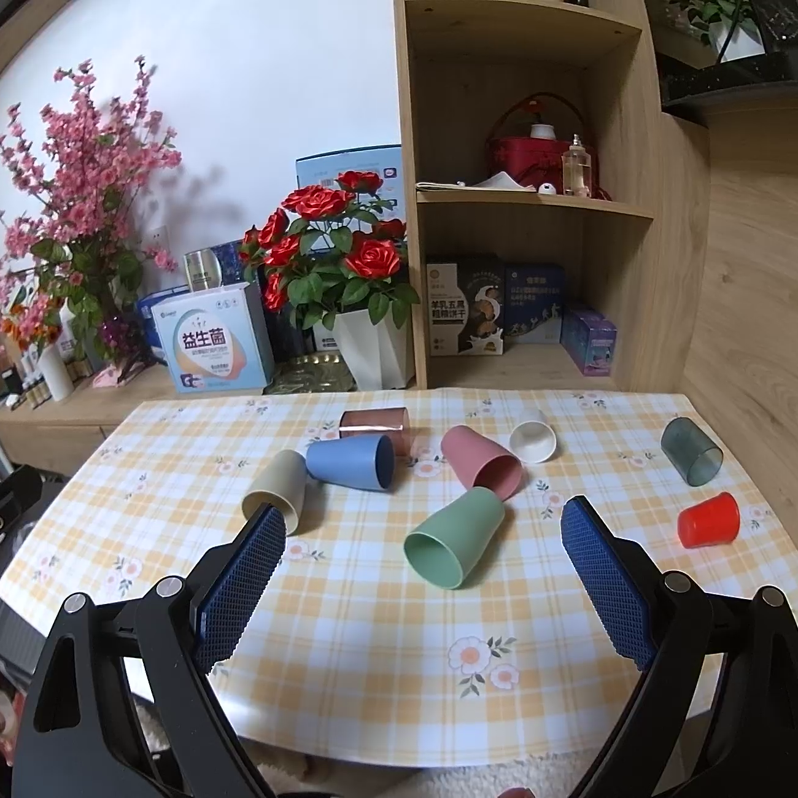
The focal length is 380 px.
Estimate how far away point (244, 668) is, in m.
0.28
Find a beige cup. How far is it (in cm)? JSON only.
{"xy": [276, 491], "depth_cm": 40.0}
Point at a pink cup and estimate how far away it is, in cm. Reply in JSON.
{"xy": [480, 461], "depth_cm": 43.5}
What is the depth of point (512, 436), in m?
0.52
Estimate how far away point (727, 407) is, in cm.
50.7
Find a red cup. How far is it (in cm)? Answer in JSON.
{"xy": [710, 520], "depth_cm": 33.6}
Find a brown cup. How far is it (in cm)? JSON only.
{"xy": [374, 422], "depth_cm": 52.2}
